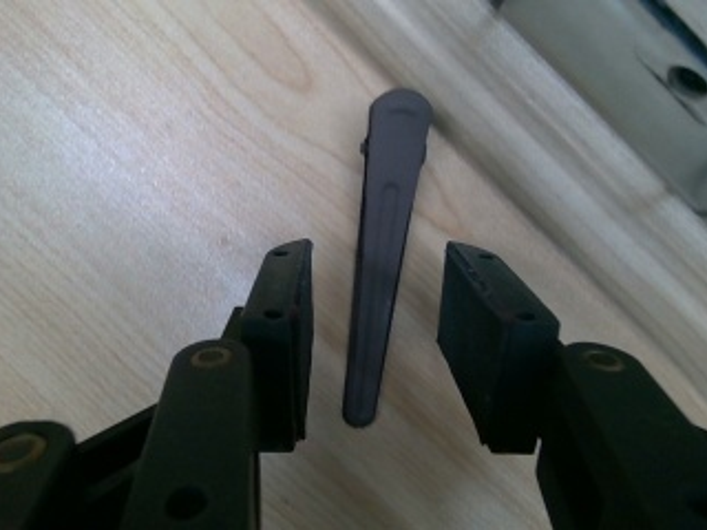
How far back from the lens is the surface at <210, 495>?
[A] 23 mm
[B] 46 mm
[B]
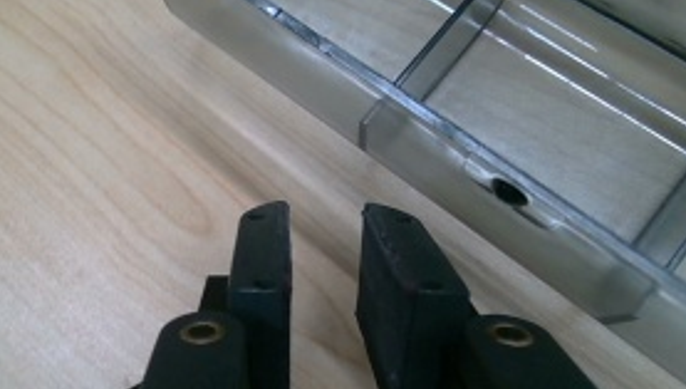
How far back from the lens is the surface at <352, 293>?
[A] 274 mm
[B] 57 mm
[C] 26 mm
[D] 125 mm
[D]
